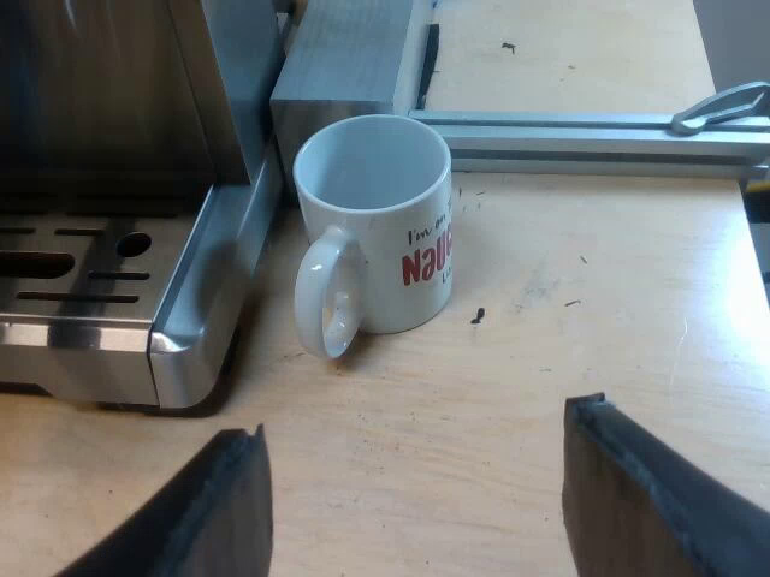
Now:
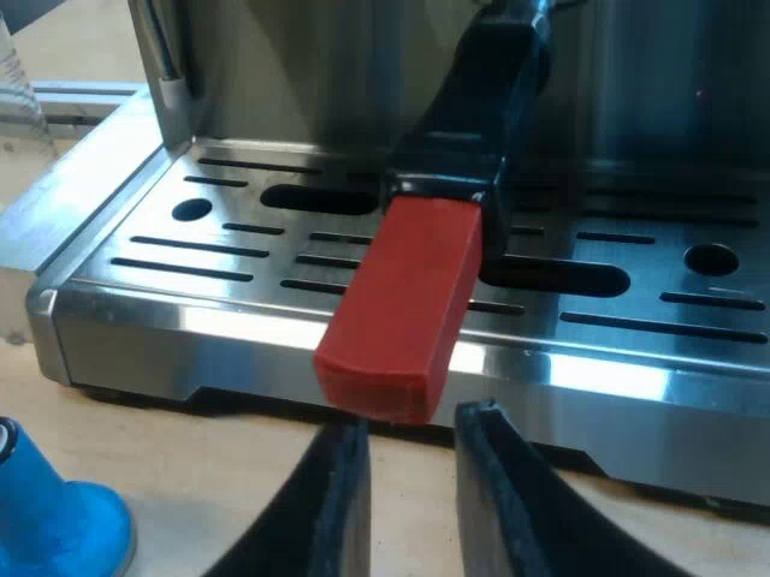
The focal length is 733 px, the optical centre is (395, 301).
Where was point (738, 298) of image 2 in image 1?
[136, 271]
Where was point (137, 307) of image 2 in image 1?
out of view
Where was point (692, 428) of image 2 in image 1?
[88, 361]
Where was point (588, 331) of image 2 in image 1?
[30, 304]
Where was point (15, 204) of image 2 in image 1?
out of view
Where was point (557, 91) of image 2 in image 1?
[38, 125]
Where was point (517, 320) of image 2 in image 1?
out of view
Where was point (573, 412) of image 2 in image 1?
[20, 360]
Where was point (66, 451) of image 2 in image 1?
out of view
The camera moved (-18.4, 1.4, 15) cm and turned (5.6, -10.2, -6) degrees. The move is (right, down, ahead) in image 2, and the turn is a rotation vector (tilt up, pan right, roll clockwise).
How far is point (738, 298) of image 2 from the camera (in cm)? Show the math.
Match in image 1: (136, 271)
Lens distortion: small
With the camera's turn undone = (136, 271) rotated by (-5.6, 10.2, 6) degrees = (276, 323)
Disparity in x = 276 - 738 = -462 px
Pixels from centre = 276 - 395 = -119 px
Depth = (focal length * move right - pixels from centre * move ahead) / disparity = (733 * (-18.4) - (-119) * 15) / (-462) = (-13487.2 - (-1785)) / (-462) = -11702.2 / (-462) = 25.3 cm
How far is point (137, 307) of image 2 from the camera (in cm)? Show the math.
Match in image 1: out of view, so can't triangulate
Estimated depth ~ 29.3 cm
